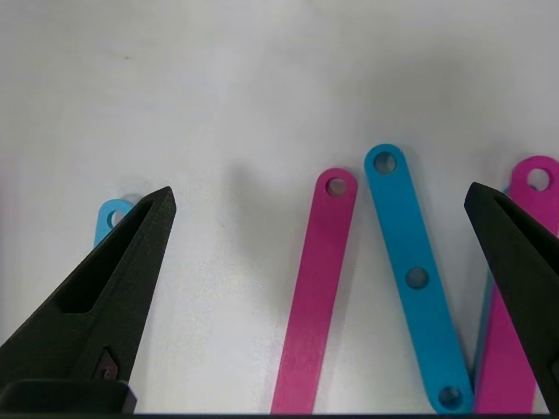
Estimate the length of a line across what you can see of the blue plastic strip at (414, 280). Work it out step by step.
Actual size ≈ 1.8 cm
Edges: (397, 286), (438, 274)
Size in the image = √((438 − 397)² + (286 − 274)²) = 43 px
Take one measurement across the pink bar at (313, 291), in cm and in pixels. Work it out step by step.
Actual size ≈ 1.8 cm
Edges: (295, 288), (335, 296)
Size in the image = √((335 − 295)² + (296 − 288)²) = 41 px
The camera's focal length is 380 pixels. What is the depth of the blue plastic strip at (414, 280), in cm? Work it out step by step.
Depth = focal length × actual size / size in the image = 380 × 1.8 / 43 = 15.9 cm
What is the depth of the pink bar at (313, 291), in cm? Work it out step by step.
Depth = focal length × actual size / size in the image = 380 × 1.8 / 41 = 16.7 cm
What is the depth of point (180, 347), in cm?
18.0
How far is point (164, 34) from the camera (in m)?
0.189
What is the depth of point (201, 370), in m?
0.178
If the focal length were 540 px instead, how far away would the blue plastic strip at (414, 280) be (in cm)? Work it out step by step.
Depth = focal length × actual size / size in the image = 540 × 1.8 / 43 = 22.6 cm
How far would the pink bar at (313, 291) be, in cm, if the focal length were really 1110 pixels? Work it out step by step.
Depth = focal length × actual size / size in the image = 1110 × 1.8 / 41 = 48.7 cm
